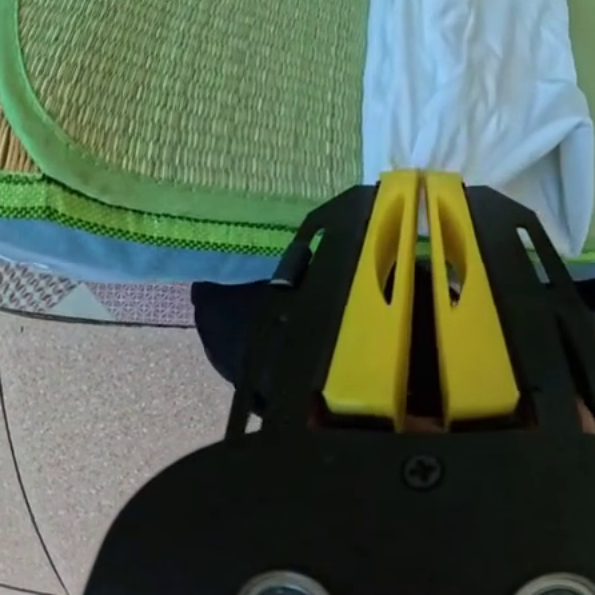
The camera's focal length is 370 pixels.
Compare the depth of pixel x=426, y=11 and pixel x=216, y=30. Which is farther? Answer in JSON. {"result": "pixel x=426, y=11"}
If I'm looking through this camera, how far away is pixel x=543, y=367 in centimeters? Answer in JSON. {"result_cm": 6.2}
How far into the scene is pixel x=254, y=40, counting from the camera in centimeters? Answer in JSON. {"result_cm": 20.0}
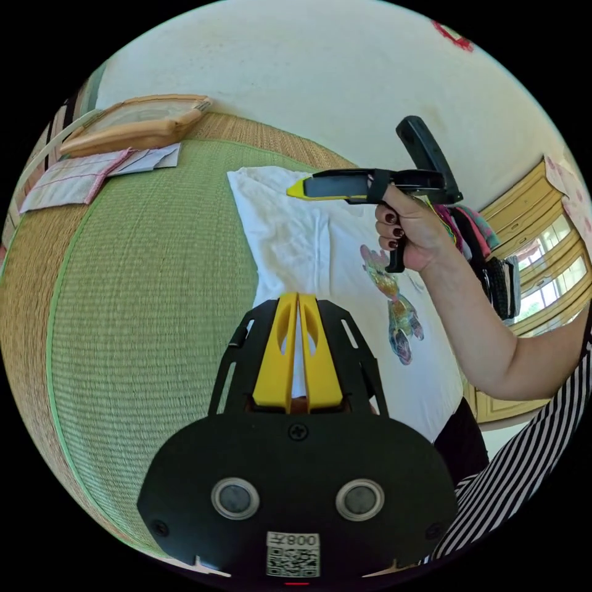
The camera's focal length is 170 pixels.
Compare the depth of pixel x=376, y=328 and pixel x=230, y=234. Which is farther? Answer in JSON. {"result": "pixel x=376, y=328"}
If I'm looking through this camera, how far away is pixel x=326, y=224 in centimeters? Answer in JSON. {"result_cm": 35.9}
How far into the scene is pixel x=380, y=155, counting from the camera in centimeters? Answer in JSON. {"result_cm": 74.9}
